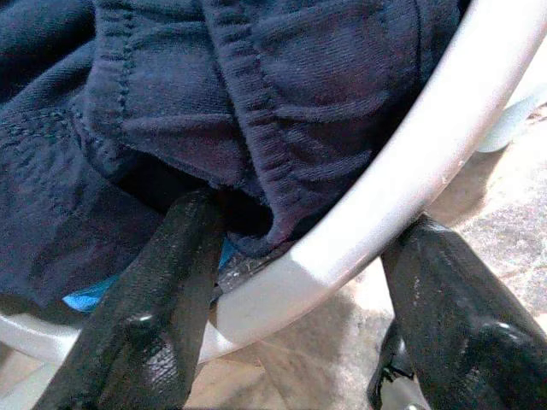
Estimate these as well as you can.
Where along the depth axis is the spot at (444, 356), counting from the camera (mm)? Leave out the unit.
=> 64
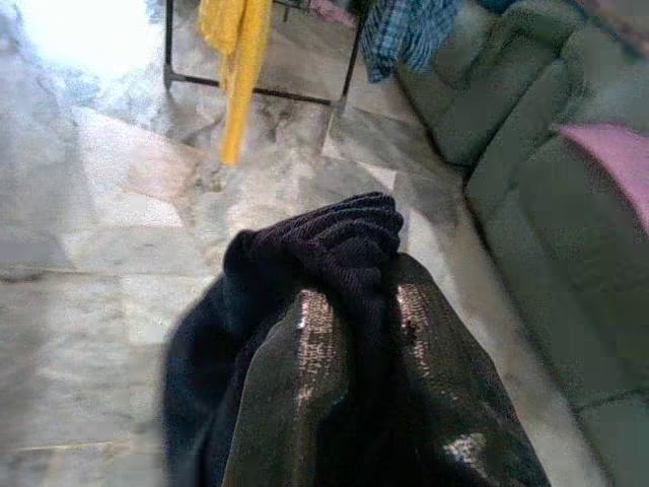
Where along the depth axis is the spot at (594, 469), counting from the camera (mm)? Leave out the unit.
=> 896
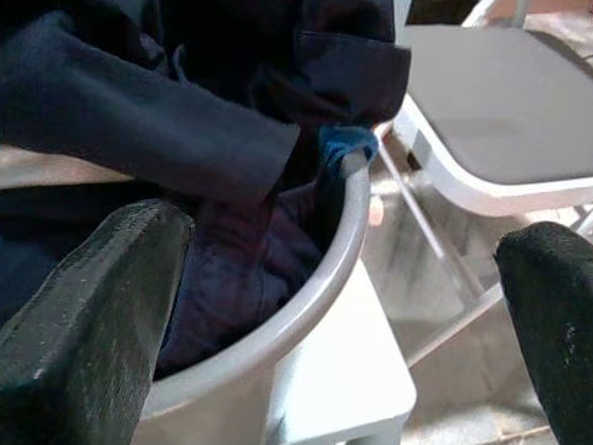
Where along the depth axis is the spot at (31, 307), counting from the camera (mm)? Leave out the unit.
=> 67
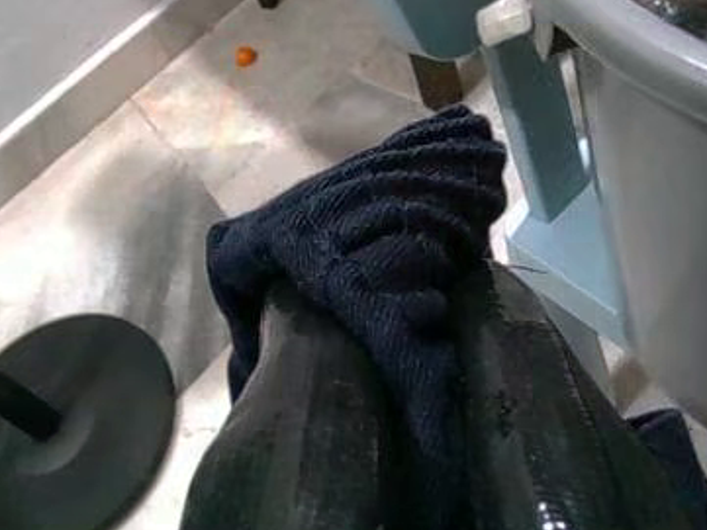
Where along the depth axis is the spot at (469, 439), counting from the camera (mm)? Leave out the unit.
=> 66
